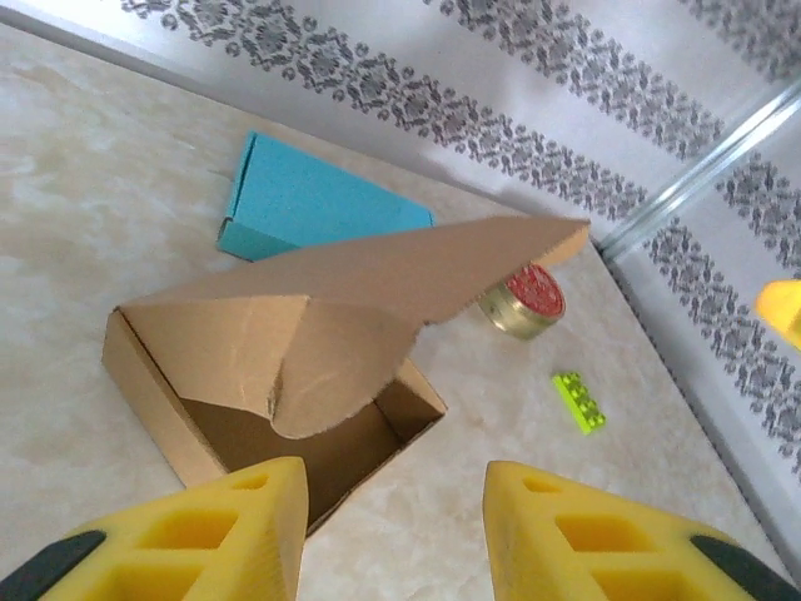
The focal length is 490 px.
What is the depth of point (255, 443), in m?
0.304
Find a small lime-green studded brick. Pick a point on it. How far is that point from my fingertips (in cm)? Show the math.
Where the fingertips would meet: at (396, 484), depth ~ 9.4 cm
Small lime-green studded brick: at (580, 402), depth ~ 49.8 cm
Ahead = object depth - fingertip depth = 49.8 - 9.4 = 40.4 cm
Right of the fingertips ~ 19.0 cm
Down from the fingertips ~ 6.5 cm
Straight-line distance = sqrt(ahead**2 + right**2 + down**2) = sqrt(40.4**2 + 19.0**2 + 6.5**2) = 45.1 cm
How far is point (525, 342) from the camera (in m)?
0.529
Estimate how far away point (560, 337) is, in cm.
57.2
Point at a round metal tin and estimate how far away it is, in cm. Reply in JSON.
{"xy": [523, 301], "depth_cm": 50.1}
